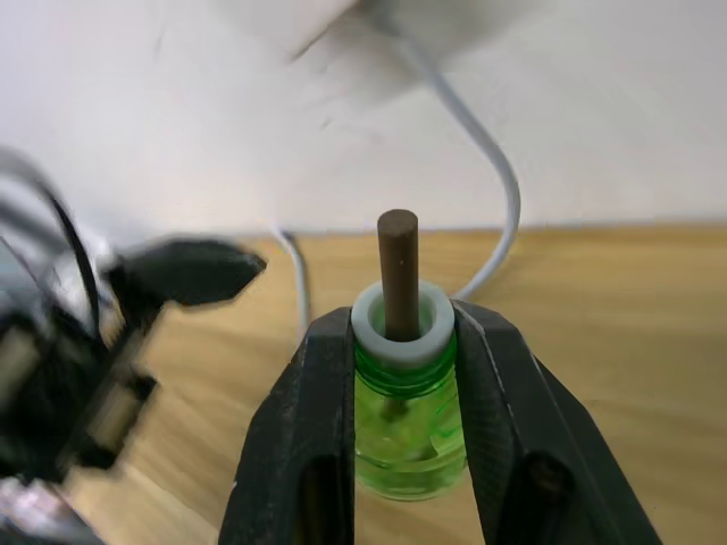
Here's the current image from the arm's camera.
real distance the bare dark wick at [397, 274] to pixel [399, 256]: 0.4 cm.
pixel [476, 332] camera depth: 7.9 cm.
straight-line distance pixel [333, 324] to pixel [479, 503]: 4.1 cm.
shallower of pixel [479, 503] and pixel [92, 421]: Pixel [479, 503].
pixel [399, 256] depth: 7.8 cm.
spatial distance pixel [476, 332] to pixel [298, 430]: 3.6 cm.
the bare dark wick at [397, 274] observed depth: 8.1 cm.
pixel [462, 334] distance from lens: 8.6 cm.
